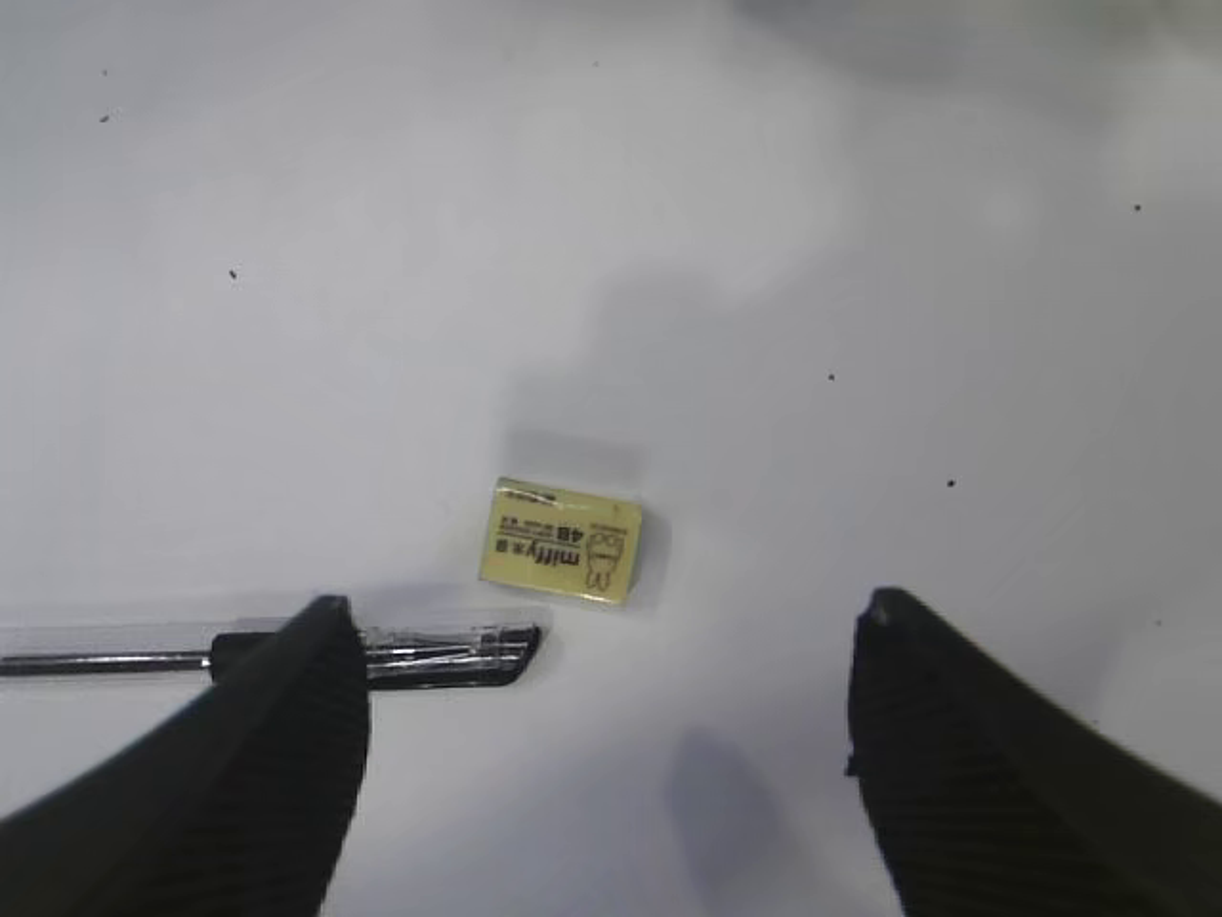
Give the true size of the eraser at (560, 543) along its longest axis. A rough figure will do. Write numbers in words.
Answer: Three centimetres
I'm wondering how far the eraser at (560, 543) is from the pen at (445, 660). A rough figure will do. Write numbers in words.
Answer: Four centimetres
I'd like to know the width of the eraser at (560, 543). A rough figure will do. Write numbers in words.
Answer: Two centimetres
From the camera, how far is the pen at (445, 660)? A rough figure will do. Write numbers in words.
Answer: Twenty centimetres
